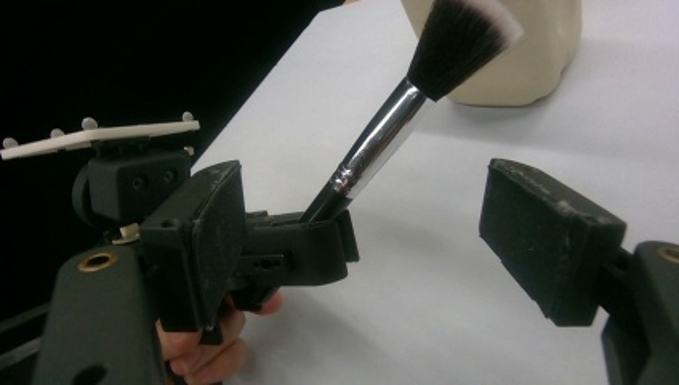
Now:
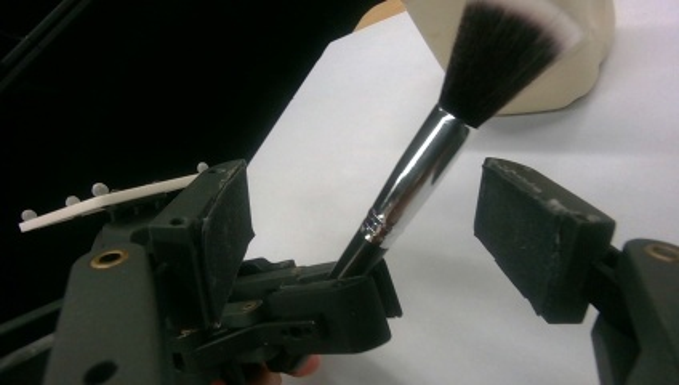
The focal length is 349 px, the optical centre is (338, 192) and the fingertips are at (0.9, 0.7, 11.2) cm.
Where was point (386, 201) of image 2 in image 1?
[354, 157]
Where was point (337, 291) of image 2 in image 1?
[305, 230]
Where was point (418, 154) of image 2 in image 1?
[385, 119]
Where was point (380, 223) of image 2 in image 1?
[347, 176]
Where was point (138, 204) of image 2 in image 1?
[124, 144]
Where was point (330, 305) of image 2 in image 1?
[298, 243]
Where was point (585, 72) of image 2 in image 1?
[547, 75]
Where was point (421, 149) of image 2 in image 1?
[388, 115]
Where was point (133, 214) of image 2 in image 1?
[118, 153]
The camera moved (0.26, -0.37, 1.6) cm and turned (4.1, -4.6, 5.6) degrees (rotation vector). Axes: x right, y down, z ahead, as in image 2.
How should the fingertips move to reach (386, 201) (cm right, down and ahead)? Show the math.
Match in image 1: (354, 157)
Lens distortion: small, but the shift is too small to rely on once the turn is undone
Estimated depth ~ 10.5 cm
Right of the camera = (x - centre x) * depth / focal length = (386 - 338) * 10.5 / 349 = 1.4 cm
Down from the camera = (y - centre y) * depth / focal length = (201 - 192) * 10.5 / 349 = 0.3 cm
Offset = (right, down, depth) - fingertips = (1.4, 0.3, 10.5) - (0.9, 0.7, 11.2) = (0.5, -0.4, -0.7) cm
Would the fingertips close on that exact spot? yes
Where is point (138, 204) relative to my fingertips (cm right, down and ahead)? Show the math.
Match in image 1: (124, 144)
Lens distortion: small
Corrected for the turn = (124, 144) rotated by (-4.1, 4.6, -5.6) degrees = (160, 189)
Shift in x = 160 - 138 = 22 px
Pixels from centre = 160 - 338 = -178 px
Depth = (focal length * move right - pixels from centre * move ahead) / shift = (349 * 0.26 - (-178) * 1.6) / 22 = (90.74 - (-284.8)) / 22 = 375.54 / 22 = 17.1 cm
Right of the camera = (x - centre x) * depth / focal length = (138 - 338) * 17.1 / 349 = -9.8 cm
Down from the camera = (y - centre y) * depth / focal length = (204 - 192) * 17.1 / 349 = 0.6 cm
Offset = (right, down, depth) - fingertips = (-9.8, 0.6, 17.1) - (0.9, 0.7, 11.2) = (-10.7, -0.1, 5.9) cm
Would the fingertips close on that exact spot? no
